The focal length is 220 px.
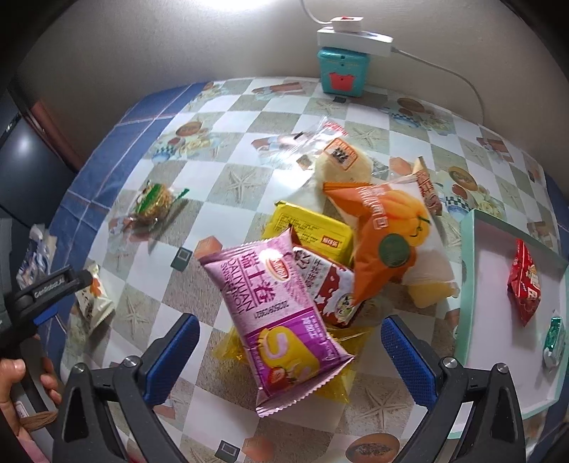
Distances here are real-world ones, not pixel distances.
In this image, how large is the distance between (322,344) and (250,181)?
0.651 ft

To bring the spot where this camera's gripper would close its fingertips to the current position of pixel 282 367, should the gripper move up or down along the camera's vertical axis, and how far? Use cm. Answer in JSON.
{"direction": "down", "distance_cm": 2.5}

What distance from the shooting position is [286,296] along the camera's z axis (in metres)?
0.118

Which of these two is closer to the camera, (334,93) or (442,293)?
(442,293)

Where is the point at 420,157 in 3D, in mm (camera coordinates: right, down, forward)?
(146, -103, 194)

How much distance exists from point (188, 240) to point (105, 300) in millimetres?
138

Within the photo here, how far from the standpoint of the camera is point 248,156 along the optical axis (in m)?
0.263

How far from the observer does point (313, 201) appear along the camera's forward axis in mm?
228

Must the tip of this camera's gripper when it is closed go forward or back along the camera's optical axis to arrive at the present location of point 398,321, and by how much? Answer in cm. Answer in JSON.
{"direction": "back", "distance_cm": 3.3}

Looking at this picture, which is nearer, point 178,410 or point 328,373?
point 328,373

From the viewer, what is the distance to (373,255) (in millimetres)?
128

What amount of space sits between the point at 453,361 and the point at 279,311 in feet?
0.292

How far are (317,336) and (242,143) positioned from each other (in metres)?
0.266

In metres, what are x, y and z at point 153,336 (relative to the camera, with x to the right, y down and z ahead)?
(-0.143, 0.090, 0.187)

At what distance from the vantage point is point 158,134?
1.049 feet

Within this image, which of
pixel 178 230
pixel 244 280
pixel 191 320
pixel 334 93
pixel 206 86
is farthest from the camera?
pixel 206 86

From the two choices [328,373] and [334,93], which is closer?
[328,373]

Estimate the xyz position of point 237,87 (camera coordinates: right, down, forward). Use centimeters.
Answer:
(-10.5, -33.8, 35.2)

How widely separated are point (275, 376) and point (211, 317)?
0.359 ft

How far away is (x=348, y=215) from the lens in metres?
0.161

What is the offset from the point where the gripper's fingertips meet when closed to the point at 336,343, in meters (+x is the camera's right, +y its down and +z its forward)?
(0.027, 0.018, -0.011)

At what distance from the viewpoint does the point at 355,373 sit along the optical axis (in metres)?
0.162

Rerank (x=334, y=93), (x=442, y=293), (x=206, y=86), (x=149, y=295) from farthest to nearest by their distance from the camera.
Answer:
(x=206, y=86) → (x=334, y=93) → (x=149, y=295) → (x=442, y=293)

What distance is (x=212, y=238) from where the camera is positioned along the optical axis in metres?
0.223

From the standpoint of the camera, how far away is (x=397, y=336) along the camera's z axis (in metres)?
0.089

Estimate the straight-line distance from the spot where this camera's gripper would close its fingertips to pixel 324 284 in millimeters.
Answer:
40

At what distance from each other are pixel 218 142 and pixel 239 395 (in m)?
0.318
